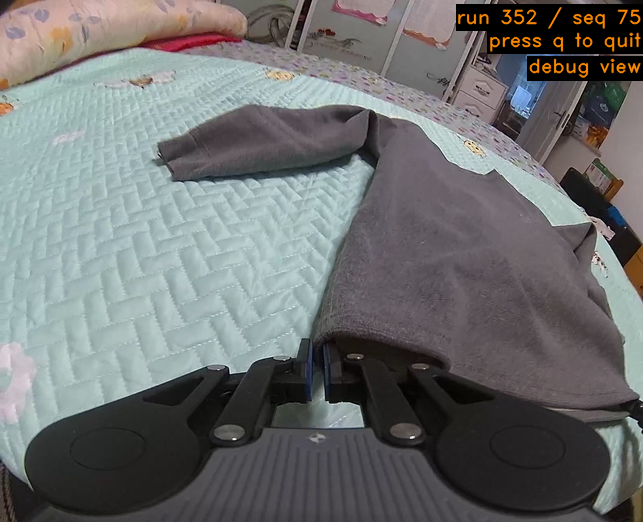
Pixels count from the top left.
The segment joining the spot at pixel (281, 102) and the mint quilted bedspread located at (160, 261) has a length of forty-four centimetres.
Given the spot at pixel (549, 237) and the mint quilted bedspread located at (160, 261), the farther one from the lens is the spot at pixel (549, 237).
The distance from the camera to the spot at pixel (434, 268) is twenty-three centimetres.
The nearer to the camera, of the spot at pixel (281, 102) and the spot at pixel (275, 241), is the spot at pixel (275, 241).
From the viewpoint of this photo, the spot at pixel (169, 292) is eighteen centimetres away.
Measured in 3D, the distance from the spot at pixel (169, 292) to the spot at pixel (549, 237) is fifty-three centimetres.
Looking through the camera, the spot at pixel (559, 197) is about seventy-six centimetres away.
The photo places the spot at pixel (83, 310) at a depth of fifteen centimetres.
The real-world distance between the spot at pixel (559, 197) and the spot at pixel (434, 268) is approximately ninety-five centimetres.
